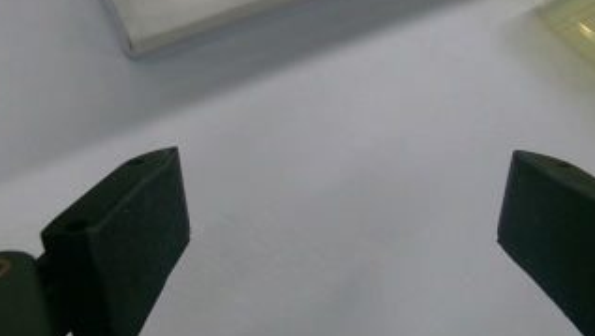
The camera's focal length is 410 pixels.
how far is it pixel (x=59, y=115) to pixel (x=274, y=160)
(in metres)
0.114 meters.

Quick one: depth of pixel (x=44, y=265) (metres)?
0.073 meters.

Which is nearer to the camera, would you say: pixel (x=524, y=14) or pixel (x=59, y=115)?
Pixel (x=59, y=115).

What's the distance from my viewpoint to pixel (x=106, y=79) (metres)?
0.227 meters.

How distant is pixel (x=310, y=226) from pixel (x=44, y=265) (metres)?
0.127 meters.

